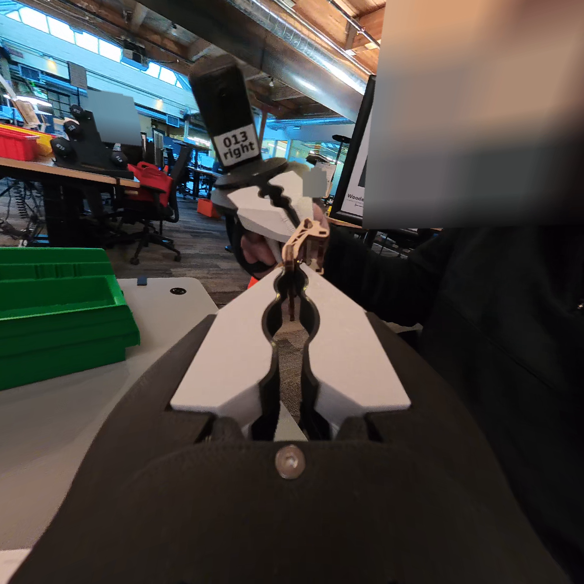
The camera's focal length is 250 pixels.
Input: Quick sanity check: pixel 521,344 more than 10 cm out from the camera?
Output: yes
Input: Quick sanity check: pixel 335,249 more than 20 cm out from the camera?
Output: yes
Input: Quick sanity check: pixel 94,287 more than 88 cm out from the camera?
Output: no
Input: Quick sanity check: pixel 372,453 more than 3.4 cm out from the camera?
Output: yes
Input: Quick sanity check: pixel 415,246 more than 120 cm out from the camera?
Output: yes
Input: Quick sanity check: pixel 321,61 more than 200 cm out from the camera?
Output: yes
